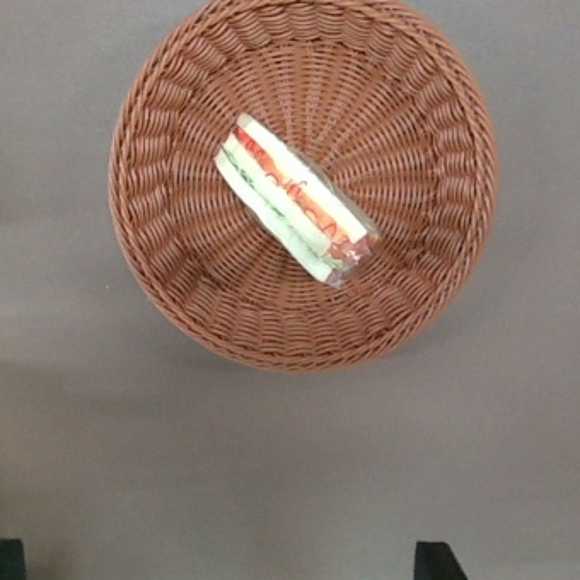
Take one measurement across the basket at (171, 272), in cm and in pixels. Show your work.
Actual size ≈ 28.8 cm
Opposite edges: (110, 174), (495, 174)
Size in the image = 495 - 110 = 385 px
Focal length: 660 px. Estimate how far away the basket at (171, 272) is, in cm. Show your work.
Distance from the camera = focal length * actual size / size in the image = 660 * 28.8 / 385 = 49.4 cm
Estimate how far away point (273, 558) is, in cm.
68.3
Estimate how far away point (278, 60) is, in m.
0.509
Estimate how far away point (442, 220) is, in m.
0.532
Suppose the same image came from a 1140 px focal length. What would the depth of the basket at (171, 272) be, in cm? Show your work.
Distance from the camera = focal length * actual size / size in the image = 1140 * 28.8 / 385 = 85.3 cm
